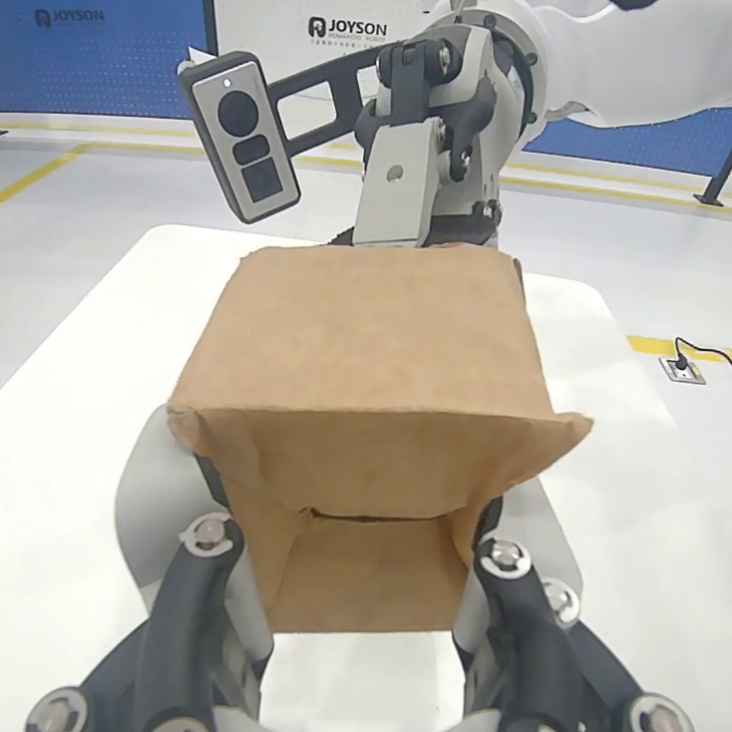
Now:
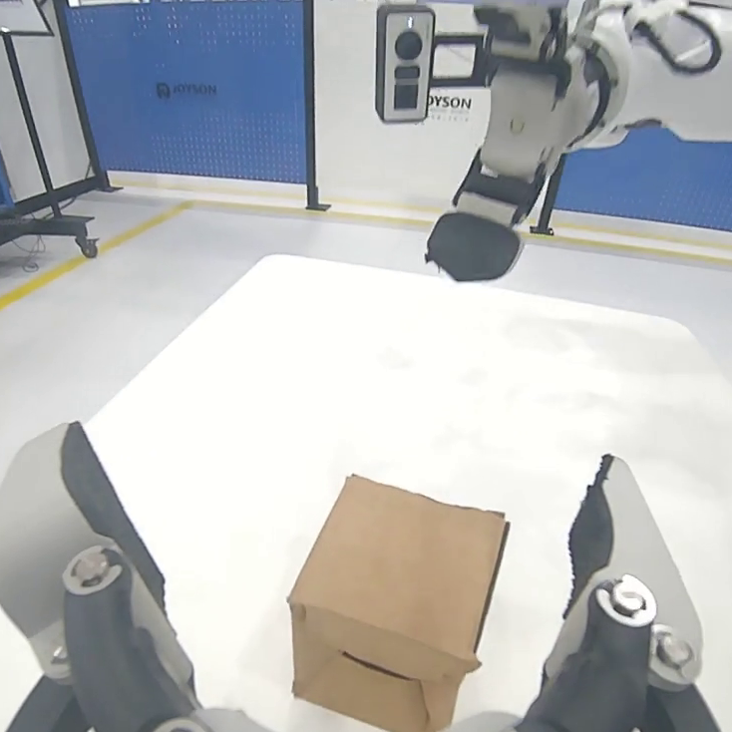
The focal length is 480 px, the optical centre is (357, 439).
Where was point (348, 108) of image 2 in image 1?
[255, 29]
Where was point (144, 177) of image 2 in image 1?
[30, 118]
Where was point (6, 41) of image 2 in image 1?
out of view
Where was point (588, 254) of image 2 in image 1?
[512, 194]
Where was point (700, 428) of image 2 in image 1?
[604, 405]
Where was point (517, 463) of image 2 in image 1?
hidden
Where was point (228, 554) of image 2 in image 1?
[102, 610]
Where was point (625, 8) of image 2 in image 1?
out of view
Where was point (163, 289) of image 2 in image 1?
[60, 250]
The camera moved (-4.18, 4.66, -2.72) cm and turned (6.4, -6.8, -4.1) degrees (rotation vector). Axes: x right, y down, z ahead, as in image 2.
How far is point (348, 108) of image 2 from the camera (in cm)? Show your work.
Same point in image 1: (255, 29)
Lens distortion: too large to triangulate
Estimated depth ≈ 264.3 cm
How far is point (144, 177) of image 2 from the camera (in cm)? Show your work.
Same point in image 1: (30, 118)
Lens distortion: too large to triangulate
Estimated depth ≈ 317.5 cm
